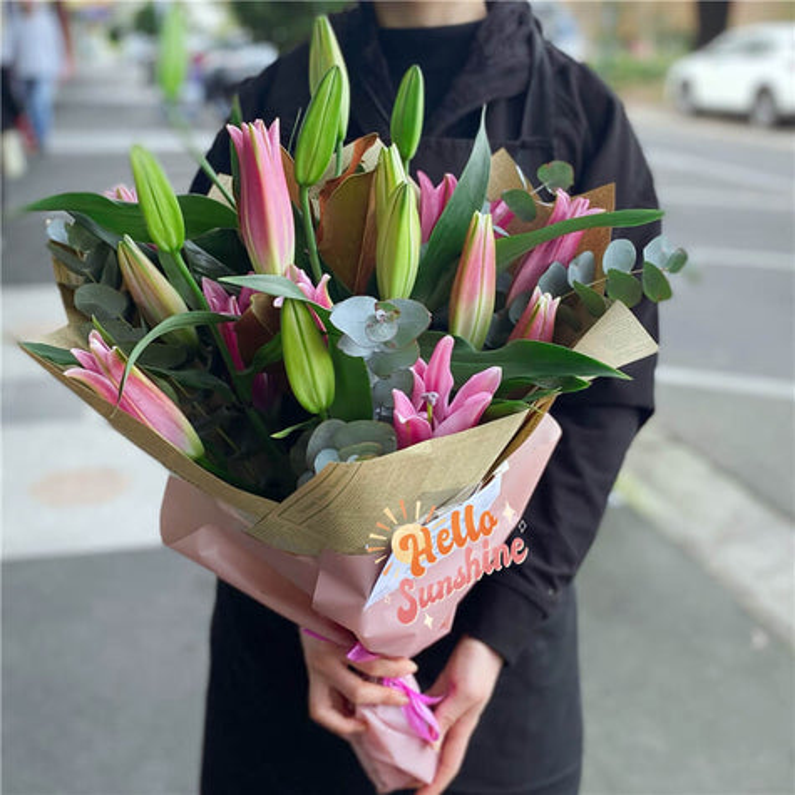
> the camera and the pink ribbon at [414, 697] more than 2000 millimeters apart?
No
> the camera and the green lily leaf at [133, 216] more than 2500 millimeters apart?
No
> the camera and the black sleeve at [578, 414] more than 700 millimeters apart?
Yes
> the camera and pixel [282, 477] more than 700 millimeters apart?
Yes
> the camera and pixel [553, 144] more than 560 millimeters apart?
Yes
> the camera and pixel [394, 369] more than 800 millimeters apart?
Yes
